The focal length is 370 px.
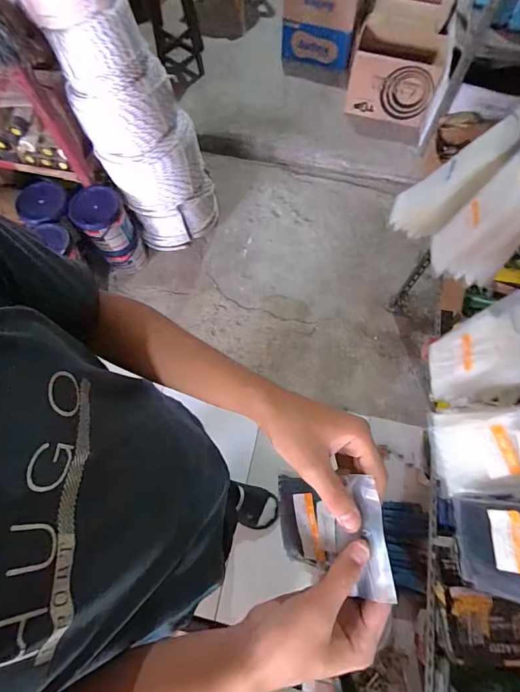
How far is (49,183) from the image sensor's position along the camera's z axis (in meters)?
1.395

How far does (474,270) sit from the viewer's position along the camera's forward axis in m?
0.751

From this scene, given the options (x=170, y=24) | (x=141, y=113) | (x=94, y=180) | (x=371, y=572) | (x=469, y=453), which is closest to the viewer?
(x=371, y=572)

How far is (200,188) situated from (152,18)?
54.69 inches

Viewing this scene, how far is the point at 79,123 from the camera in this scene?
1209 millimetres

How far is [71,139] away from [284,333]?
3.445 ft

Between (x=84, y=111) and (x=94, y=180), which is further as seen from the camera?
(x=94, y=180)

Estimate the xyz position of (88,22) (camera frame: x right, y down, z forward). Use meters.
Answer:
(-0.443, -0.840, 0.922)

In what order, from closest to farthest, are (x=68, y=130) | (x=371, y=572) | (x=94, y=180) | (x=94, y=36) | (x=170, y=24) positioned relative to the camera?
(x=371, y=572) < (x=94, y=36) < (x=68, y=130) < (x=94, y=180) < (x=170, y=24)

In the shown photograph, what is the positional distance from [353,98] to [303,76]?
442mm

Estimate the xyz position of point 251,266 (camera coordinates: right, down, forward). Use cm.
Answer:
(-3.4, -36.8, 167.9)

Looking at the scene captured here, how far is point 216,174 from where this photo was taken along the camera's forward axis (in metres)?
1.794

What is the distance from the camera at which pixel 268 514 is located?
1.291 meters

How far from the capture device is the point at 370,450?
33.9cm

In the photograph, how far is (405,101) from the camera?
1752 millimetres

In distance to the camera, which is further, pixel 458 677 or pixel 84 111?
pixel 84 111

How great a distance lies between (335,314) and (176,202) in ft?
2.574

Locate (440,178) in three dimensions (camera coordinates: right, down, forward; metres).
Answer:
(0.415, -0.385, 0.815)

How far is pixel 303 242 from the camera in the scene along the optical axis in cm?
174.6

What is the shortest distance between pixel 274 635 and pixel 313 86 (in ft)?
8.311

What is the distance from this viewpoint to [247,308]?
1.600 m

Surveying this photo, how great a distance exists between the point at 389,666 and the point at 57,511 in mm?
1302

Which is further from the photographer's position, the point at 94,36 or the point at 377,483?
the point at 94,36
